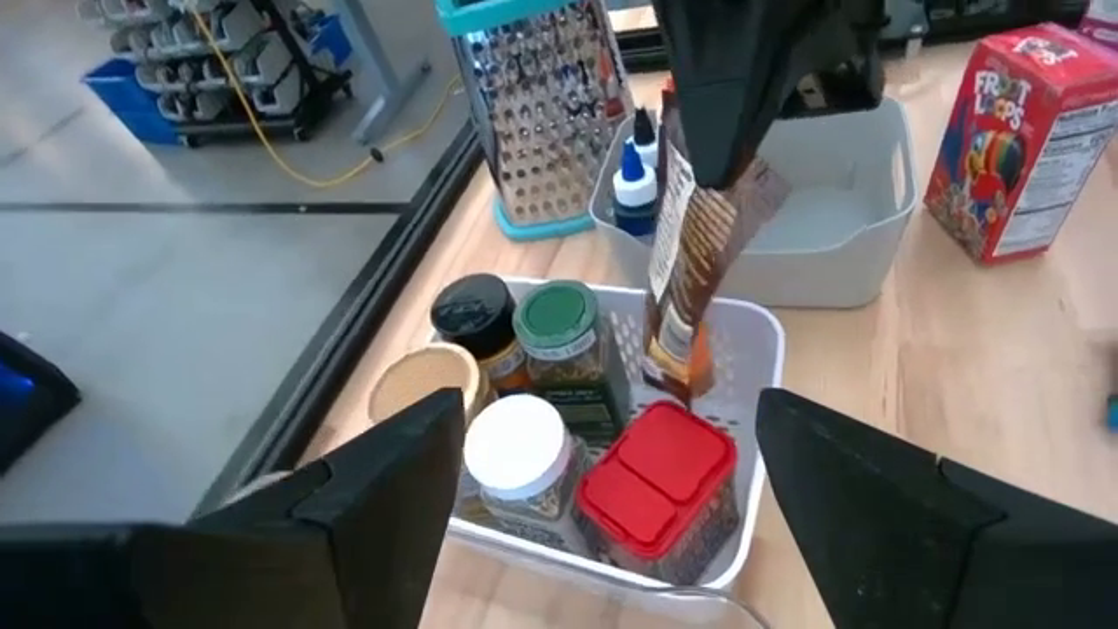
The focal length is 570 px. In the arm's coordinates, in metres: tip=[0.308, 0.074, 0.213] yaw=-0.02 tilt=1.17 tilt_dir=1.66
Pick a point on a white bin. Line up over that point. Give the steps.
White bin: pixel (743, 350)
Where the gripper would land: below the picture
Gap right in the picture ≈ 0.051 m
Gap up in the picture ≈ 0.146 m
Picture right, in the arm's axes = (cos(yaw), sin(yaw)) = (cos(-0.02), sin(-0.02)) = (1.000, -0.020)
Picture up, in the arm's axes = (-sin(yaw), cos(yaw)) = (0.020, 1.000)
Move = gap right × picture right + gap up × picture up = 0.051 × (1.000, -0.020) + 0.146 × (0.020, 1.000) = (0.054, 0.145) m
Goal = tip + move = (0.308, 0.074) + (0.054, 0.145) = (0.362, 0.219) m
Distance to move = √(0.054² + 0.145²) = 0.155 m
Lined up before moving (within 0.02 m)? 0.155 ≥ 0.02, so no
